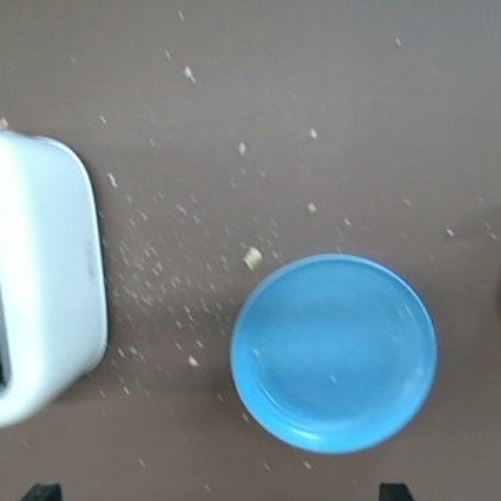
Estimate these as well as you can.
Of left or right, which half of the picture contains the part of the blue plate at (x=332, y=345)?

right

Would turning the camera to the right make the blue plate at (x=332, y=345) drift toward the edge of the frame?

no

